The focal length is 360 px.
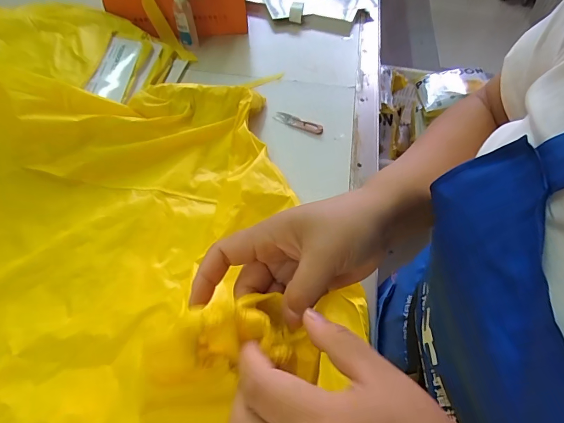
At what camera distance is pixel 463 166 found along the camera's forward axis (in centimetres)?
21.7

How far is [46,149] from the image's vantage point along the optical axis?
58.7 centimetres

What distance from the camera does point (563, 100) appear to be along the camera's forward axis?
0.596 ft

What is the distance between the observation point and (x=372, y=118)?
727 mm

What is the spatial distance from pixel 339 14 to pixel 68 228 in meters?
1.180

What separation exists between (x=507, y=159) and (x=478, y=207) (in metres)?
0.030

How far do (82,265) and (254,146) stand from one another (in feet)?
1.037

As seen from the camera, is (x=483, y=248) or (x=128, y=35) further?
(x=128, y=35)

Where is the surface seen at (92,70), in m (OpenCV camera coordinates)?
(-0.352, -0.263, 0.698)

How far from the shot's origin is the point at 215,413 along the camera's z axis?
210mm

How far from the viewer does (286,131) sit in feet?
2.288

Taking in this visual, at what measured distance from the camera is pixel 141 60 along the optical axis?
72.5cm

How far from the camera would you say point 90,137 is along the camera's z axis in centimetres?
59.1

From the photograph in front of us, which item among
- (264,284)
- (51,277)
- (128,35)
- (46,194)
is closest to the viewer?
(264,284)

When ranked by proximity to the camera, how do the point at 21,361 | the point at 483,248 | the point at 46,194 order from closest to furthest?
the point at 483,248, the point at 21,361, the point at 46,194

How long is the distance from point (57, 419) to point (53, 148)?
1.270ft

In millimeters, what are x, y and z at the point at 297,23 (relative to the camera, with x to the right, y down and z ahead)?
(43, -488, 934)

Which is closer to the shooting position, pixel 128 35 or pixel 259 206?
pixel 259 206

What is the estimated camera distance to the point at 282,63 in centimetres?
82.2

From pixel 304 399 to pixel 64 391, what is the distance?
382 millimetres

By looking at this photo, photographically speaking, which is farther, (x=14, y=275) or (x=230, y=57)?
(x=230, y=57)

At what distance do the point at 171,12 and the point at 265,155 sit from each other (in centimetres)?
43.0

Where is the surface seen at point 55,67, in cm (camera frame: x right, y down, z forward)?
(-39.7, -25.4, 66.4)
